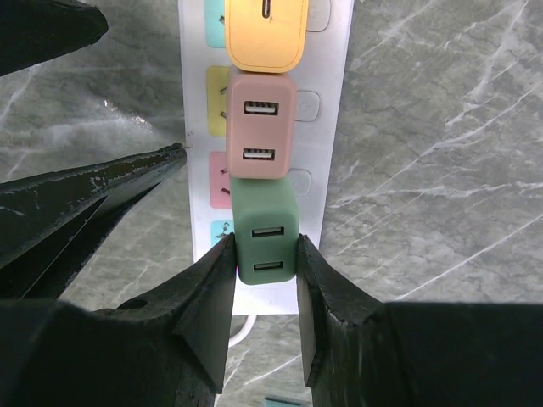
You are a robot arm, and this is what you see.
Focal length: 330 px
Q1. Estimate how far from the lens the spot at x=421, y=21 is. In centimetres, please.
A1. 18.1 cm, roughly.

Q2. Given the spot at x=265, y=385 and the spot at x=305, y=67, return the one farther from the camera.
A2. The spot at x=265, y=385 is the more distant one.

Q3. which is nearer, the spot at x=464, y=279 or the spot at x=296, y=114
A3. Looks like the spot at x=296, y=114.

